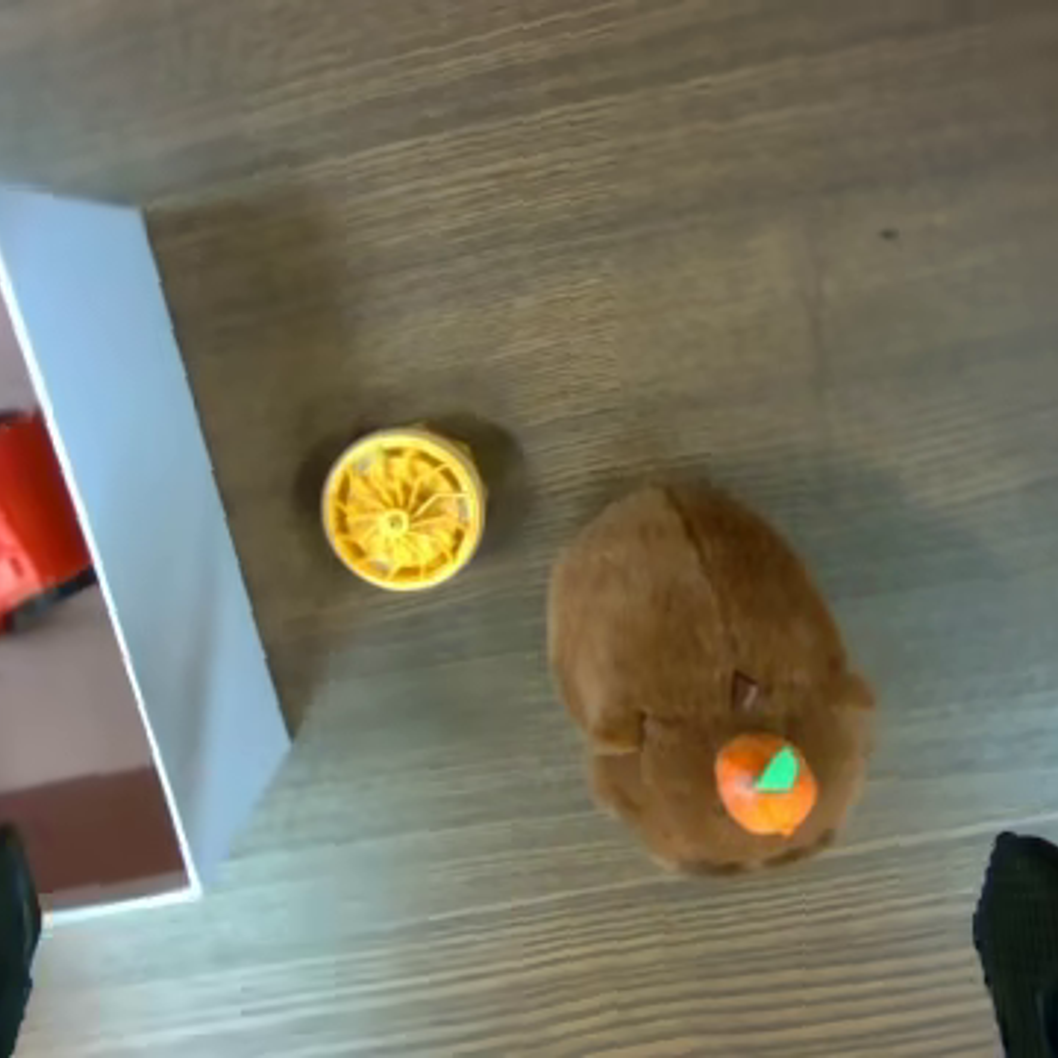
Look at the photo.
To set a block down between the brown plush and the yellow disc in the image, which side of the brown plush should it go on, left or right? left
If the gripper is at the image centre, which way, right or left, must it move in the image to reach the brown plush? right
Suppose the photo is turned upside down. Does the brown plush end up nearer the bottom than the yellow disc? no
